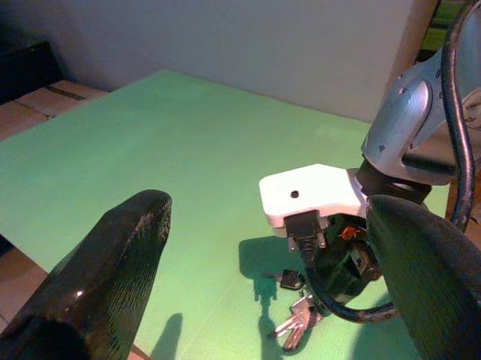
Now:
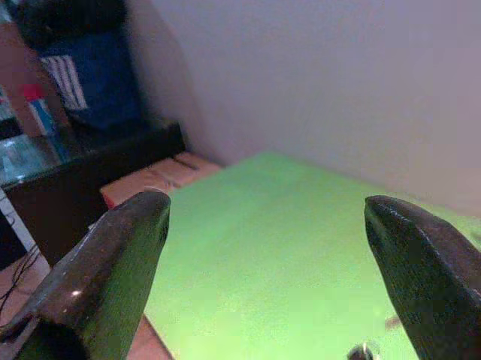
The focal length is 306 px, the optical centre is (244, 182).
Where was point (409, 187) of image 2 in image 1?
[306, 100]
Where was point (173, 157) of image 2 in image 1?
[49, 87]
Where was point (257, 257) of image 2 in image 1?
[161, 179]
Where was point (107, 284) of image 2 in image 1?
on the gripper
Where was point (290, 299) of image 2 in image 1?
[200, 214]
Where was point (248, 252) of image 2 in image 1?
[151, 175]
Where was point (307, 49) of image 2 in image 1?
out of view
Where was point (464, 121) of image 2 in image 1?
[353, 28]
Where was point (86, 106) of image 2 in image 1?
out of view
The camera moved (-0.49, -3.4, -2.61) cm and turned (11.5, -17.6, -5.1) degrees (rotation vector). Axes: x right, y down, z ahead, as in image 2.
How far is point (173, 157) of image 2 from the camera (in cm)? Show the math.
Match in image 1: (49, 87)
Lens distortion: small
Without the rotation = (49, 87) rotated by (-11.5, 17.6, 5.1) degrees = (172, 149)
Parallax in y = 149 − 157 = -8 px, too small to triangulate
Depth by eye ≈ 101.6 cm
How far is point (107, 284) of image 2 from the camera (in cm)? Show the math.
Match in image 1: it moves with the camera, so can't triangulate
Depth by eye ≈ 6.2 cm
